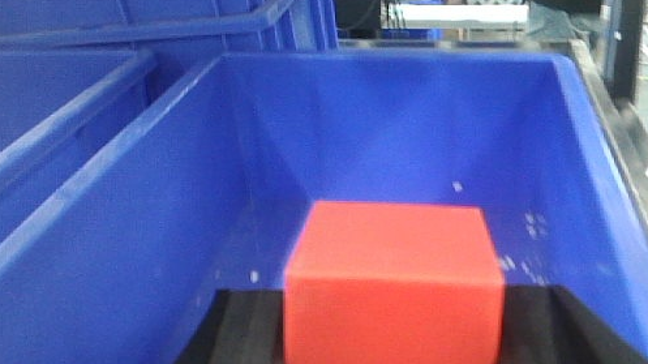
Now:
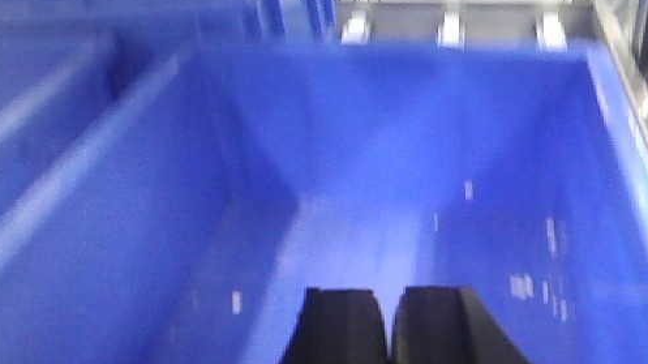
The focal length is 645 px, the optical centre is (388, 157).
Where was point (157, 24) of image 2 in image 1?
[189, 41]
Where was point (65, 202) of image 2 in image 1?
[122, 161]
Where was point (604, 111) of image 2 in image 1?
[566, 99]
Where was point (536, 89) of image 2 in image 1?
[513, 93]
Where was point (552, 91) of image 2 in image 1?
[526, 96]
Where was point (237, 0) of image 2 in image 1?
[259, 20]
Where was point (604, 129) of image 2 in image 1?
[566, 112]
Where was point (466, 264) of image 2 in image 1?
hidden
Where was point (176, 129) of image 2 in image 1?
[205, 125]
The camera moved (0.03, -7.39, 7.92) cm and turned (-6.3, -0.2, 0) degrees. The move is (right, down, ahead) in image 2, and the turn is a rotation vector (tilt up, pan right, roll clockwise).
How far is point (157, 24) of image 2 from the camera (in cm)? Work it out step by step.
Same point in image 1: (189, 41)
Lens distortion: small
Without the rotation = (189, 41) rotated by (6.3, 0.2, 0) degrees = (186, -34)
Parallax in y = -34 - 24 = -58 px
Pixels from centre = -34 - 157 = -191 px
Depth = (focal length · move down - pixels from centre · move ahead) / parallax = (645 · (-7.39) - (-191) · 7.92) / (-58) = (-4766.55 - (-1512.72)) / (-58) = -3253.83 / (-58) = 56.1 cm
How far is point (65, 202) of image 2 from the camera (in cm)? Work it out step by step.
Same point in image 1: (122, 161)
Lens distortion: small
Without the rotation = (122, 161) rotated by (6.3, 0.2, 0) degrees = (123, 90)
Parallax in y = 90 - 202 = -112 px
Pixels from centre = 90 - 157 = -67 px
Depth = (focal length · move down - pixels from centre · move ahead) / parallax = (645 · (-7.39) - (-67) · 7.92) / (-112) = (-4766.55 - (-530.64)) / (-112) = -4235.91 / (-112) = 37.8 cm
